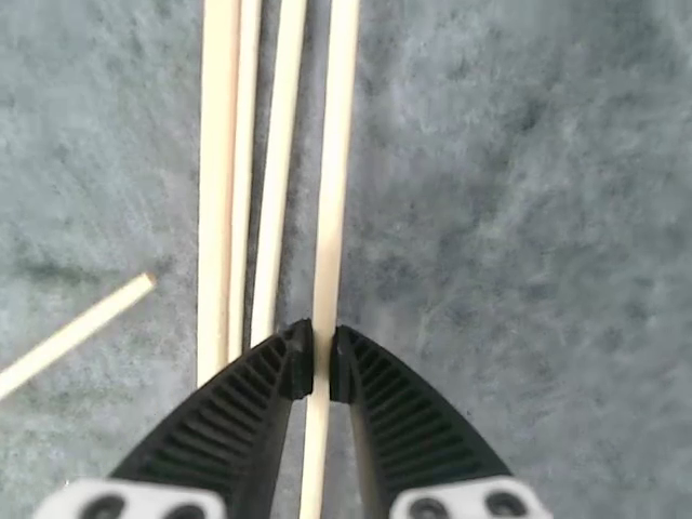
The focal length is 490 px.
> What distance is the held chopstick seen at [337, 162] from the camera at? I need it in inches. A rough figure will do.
5
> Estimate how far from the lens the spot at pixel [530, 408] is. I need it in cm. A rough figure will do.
13
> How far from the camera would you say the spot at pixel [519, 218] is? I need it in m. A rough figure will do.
0.13
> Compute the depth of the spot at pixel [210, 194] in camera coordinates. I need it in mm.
125
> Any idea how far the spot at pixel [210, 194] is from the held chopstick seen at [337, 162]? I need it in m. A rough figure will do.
0.03
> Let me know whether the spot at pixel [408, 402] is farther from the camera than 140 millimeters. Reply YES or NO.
NO
